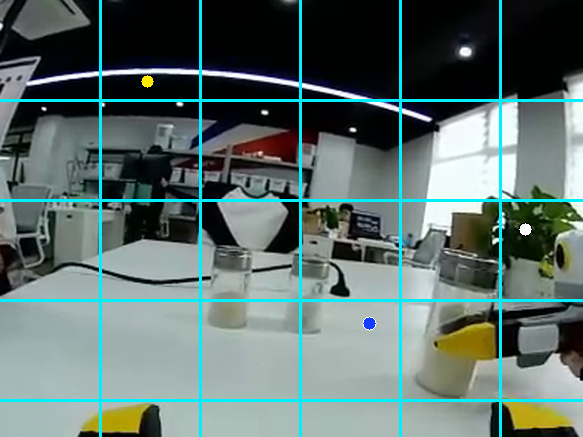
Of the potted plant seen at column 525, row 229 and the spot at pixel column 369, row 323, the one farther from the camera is the potted plant seen at column 525, row 229.
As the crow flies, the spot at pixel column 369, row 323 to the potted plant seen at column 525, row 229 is 64 centimeters.
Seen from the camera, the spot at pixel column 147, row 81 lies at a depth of 431 centimeters.
